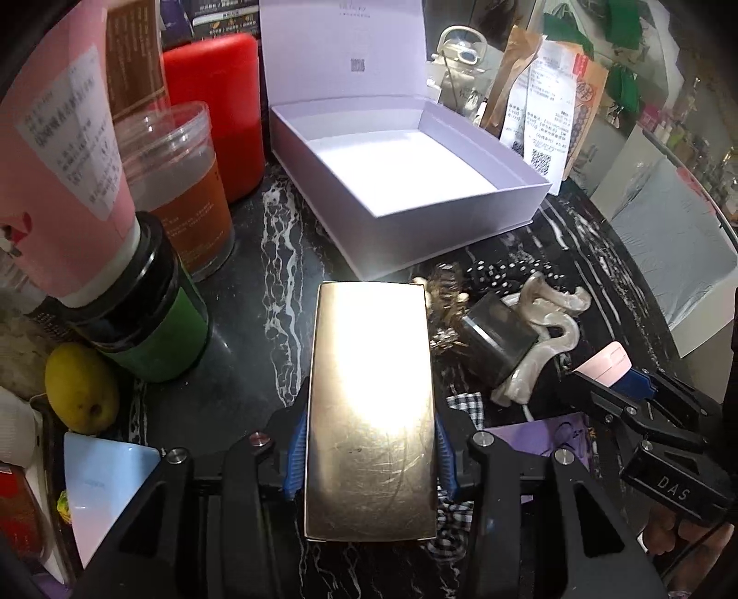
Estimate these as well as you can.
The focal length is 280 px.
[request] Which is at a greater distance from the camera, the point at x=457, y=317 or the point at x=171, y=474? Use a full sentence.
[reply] Between the point at x=171, y=474 and the point at x=457, y=317, the one that lies farther from the camera is the point at x=457, y=317.
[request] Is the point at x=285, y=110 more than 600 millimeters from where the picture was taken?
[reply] Nope.
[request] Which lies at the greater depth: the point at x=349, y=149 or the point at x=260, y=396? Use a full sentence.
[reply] From the camera's viewpoint, the farther of the point at x=349, y=149 and the point at x=260, y=396 is the point at x=349, y=149.
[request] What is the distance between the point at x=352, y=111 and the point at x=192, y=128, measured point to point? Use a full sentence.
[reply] Measured in 3D, the distance from the point at x=352, y=111 to the point at x=192, y=128 is 244 millimeters.
